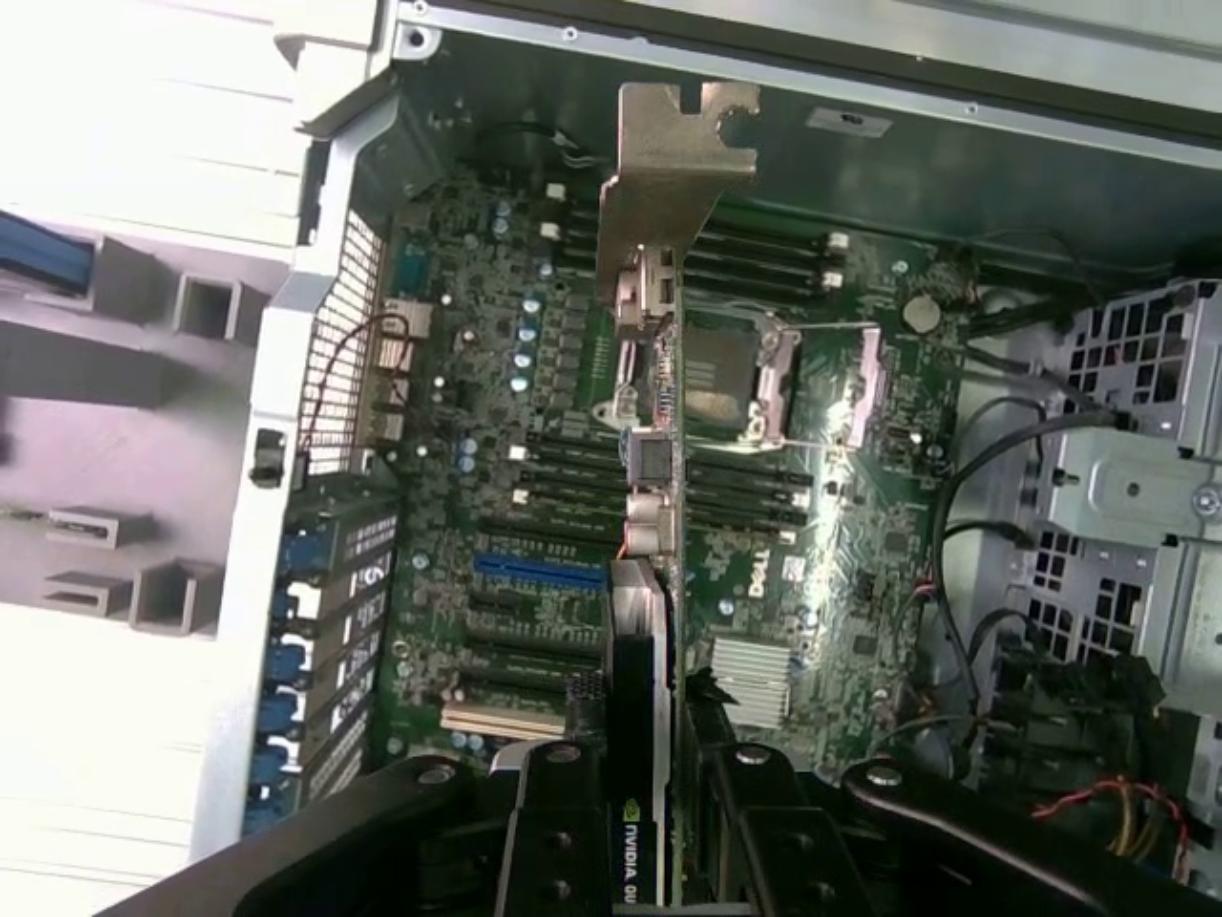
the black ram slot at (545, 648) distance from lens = 40.2cm
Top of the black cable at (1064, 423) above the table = 8.1cm
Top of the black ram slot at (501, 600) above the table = 2.0cm
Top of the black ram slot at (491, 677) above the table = 1.9cm
